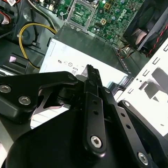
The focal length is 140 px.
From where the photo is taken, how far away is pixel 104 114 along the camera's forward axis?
0.336 feet

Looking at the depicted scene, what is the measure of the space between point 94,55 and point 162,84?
9.13 inches

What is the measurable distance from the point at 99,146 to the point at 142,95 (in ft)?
1.395

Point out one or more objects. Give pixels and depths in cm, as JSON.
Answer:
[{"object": "grey metal box", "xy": [83, 46], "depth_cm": 24.0}]

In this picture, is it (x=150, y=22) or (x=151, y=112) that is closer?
(x=150, y=22)

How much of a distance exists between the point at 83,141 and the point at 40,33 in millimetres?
334

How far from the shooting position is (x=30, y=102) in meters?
0.074

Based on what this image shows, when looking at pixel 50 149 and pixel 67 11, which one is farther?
pixel 67 11

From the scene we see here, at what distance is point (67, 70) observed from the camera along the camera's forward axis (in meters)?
0.225

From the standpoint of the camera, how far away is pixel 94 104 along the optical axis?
0.090m

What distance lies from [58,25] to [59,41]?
0.152 m

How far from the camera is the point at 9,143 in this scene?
2.57 inches

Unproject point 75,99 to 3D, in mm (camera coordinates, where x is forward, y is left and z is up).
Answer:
(111, 7, -12)

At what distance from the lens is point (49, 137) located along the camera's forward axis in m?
0.064

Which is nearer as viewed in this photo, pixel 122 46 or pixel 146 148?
pixel 146 148

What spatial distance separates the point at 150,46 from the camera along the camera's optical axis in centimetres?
20.2

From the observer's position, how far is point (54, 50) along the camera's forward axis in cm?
20.7

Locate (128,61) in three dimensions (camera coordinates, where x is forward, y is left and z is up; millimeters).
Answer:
(284, -90, 46)
